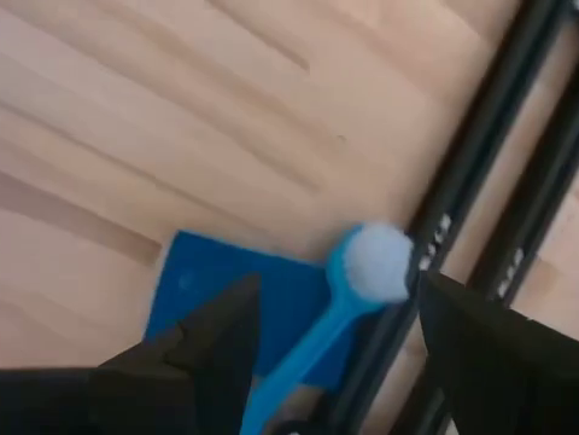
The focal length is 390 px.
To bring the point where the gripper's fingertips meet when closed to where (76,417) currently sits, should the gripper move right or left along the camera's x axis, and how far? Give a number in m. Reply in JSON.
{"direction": "left", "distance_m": 0.035}

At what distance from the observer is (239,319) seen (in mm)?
78

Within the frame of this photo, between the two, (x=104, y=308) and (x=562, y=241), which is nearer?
(x=104, y=308)

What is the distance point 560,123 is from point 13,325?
31.7 cm

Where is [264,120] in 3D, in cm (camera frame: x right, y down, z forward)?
(-1.2, -5.0, 20.1)

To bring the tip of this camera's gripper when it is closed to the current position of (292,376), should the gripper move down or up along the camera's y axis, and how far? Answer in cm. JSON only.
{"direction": "down", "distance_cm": 6.2}

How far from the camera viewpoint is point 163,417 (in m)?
0.048

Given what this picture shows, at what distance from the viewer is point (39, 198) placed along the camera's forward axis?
7.25 inches

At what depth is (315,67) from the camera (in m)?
0.204

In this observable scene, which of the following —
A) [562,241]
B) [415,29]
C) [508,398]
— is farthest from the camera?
[562,241]

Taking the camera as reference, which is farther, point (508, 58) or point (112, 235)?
point (508, 58)

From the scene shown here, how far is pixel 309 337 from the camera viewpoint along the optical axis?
0.648 ft

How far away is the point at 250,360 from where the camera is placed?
0.296 ft

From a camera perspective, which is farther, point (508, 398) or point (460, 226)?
point (460, 226)

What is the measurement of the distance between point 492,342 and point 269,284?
13.9 cm

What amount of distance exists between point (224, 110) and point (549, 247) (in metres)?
0.215

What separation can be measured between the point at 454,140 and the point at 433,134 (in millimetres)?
14

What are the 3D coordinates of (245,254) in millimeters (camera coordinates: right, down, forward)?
(-22, 18, 195)

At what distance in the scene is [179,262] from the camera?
0.627 feet

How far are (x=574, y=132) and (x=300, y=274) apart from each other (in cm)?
18.7

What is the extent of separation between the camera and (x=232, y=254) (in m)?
0.194

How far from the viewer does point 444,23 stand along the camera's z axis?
0.217 meters

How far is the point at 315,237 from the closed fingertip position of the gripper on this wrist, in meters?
0.104

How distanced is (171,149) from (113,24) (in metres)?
0.061

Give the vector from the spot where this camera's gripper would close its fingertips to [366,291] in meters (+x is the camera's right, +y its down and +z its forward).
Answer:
(0.022, 0.017, 0.080)

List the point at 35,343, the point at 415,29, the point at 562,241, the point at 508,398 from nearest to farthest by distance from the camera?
1. the point at 508,398
2. the point at 35,343
3. the point at 415,29
4. the point at 562,241

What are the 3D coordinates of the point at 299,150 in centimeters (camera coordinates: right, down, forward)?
(0.6, -3.5, 20.6)
